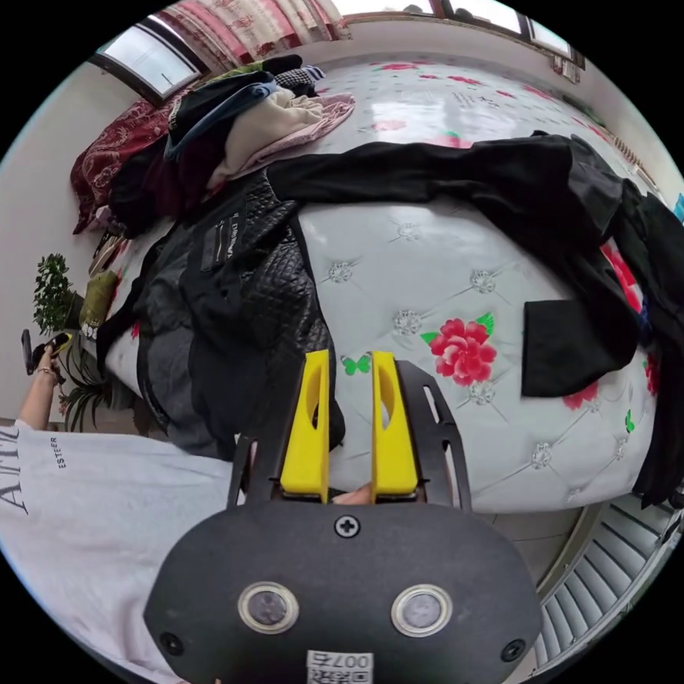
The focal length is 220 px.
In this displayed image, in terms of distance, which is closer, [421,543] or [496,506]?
[421,543]

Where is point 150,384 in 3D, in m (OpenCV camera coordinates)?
(-0.494, 0.097, 0.421)

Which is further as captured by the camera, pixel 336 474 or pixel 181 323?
pixel 181 323

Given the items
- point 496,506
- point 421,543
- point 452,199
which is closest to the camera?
point 421,543

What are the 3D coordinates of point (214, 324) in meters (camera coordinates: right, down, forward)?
(-0.247, -0.037, 0.379)

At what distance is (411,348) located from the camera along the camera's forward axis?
0.297m

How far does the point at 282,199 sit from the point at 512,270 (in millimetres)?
468

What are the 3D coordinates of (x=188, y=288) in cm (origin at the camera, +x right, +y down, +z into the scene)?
(-36.6, -13.5, 43.9)

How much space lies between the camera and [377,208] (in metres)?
0.371

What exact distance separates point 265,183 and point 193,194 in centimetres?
37.0

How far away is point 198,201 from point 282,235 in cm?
53.2

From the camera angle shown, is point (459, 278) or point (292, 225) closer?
point (459, 278)

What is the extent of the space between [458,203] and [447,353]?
0.963 feet

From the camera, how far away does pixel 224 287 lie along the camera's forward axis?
0.399m

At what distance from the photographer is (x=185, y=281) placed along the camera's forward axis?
45.1 centimetres

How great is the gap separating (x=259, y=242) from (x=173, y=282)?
11.84 inches

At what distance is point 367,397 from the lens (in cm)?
29.4

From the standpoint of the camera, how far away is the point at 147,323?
0.469 meters

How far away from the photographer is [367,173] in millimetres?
382

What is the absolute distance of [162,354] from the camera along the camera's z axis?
41.7 centimetres

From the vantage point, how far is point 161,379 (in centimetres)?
40.5

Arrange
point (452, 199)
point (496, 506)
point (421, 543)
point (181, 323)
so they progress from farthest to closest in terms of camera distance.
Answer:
point (181, 323), point (452, 199), point (496, 506), point (421, 543)

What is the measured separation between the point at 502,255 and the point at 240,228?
1.735 feet
